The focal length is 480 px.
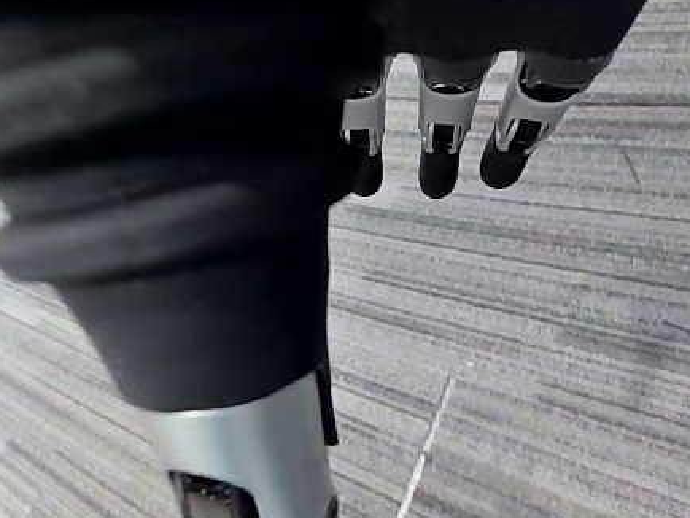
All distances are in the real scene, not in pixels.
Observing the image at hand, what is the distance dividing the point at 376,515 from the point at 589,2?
469 millimetres

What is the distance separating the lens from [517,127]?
149mm

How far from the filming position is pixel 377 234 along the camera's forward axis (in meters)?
0.580

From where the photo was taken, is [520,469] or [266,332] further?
[520,469]

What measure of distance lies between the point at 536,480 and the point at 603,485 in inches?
2.09

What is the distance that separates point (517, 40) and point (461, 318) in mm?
429

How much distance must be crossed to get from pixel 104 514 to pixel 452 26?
70.7 cm

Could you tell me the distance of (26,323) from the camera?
833mm

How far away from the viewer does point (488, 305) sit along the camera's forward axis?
1.592ft

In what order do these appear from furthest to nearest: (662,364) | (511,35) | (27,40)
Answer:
1. (662,364)
2. (511,35)
3. (27,40)

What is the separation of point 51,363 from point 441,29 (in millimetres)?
852

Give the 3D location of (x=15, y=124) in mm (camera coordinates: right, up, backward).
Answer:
(-34, 14, -53)

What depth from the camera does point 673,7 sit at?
0.523 metres

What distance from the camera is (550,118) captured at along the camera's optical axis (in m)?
0.142

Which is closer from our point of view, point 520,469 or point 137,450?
point 520,469

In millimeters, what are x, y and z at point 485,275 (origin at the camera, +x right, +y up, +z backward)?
(147, -18, -500)

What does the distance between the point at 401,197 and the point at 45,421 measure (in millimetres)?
616

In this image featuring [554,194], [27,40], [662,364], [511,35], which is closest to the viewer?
[27,40]

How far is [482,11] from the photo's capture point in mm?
76

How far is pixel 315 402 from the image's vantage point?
2.75 inches

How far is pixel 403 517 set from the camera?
435 millimetres

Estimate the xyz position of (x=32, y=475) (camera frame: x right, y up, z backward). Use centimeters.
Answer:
(-45.0, -31.3, -67.9)

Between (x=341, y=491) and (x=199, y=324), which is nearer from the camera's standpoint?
(x=199, y=324)
